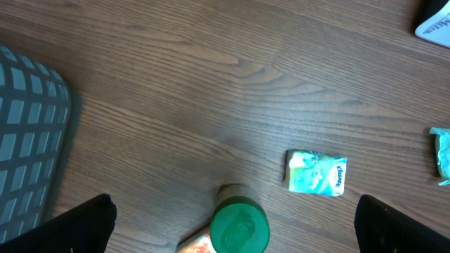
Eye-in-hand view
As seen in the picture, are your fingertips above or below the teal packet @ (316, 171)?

below

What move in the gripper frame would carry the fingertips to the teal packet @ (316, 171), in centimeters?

right: 11.8 cm, down: 10.8 cm and forward: 16.9 cm

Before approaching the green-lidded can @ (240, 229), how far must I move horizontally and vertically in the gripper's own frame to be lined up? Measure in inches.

right: 0.6 in and down: 5.1 in

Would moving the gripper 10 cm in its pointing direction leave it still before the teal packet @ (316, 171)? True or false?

true

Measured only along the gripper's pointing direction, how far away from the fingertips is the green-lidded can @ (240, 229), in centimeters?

9.7 cm

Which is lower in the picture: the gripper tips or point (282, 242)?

point (282, 242)

